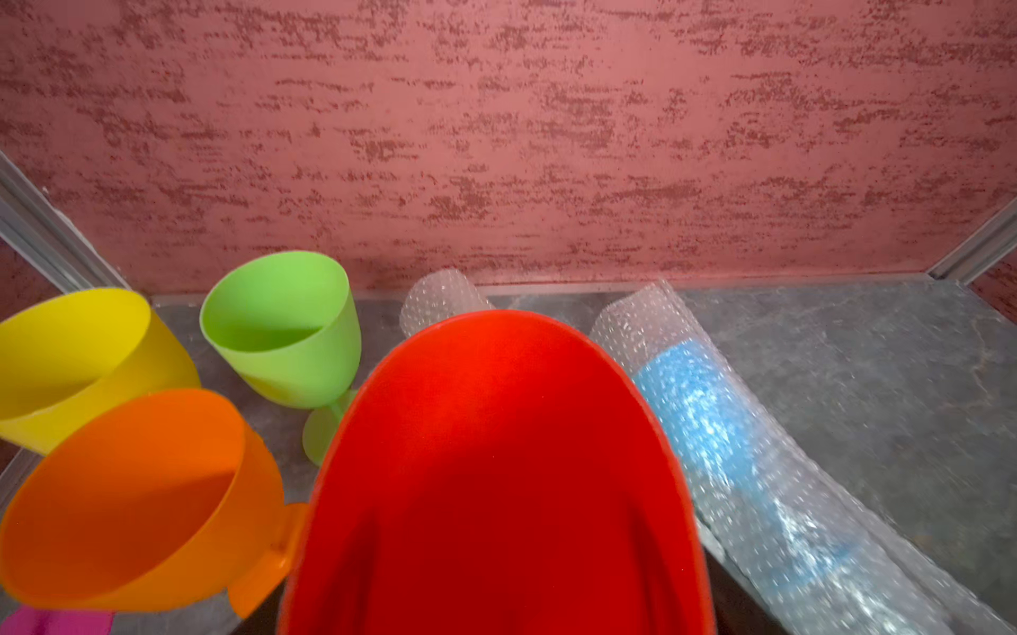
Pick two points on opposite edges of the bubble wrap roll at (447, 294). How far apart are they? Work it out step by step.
True size ≈ 7.4 cm
Edges: (401, 311), (474, 286)
Size in pixels = sqrt((474 - 401)^2 + (311 - 286)^2) = 77 px
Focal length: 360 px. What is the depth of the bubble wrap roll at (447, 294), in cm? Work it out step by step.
Distance from the camera = focal length * true size / size in pixels = 360 * 7.4 / 77 = 34.6 cm
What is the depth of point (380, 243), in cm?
43.0
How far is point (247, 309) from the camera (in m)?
0.24
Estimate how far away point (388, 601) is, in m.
0.08
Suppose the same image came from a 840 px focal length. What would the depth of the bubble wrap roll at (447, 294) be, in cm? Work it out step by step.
Distance from the camera = focal length * true size / size in pixels = 840 * 7.4 / 77 = 80.7 cm
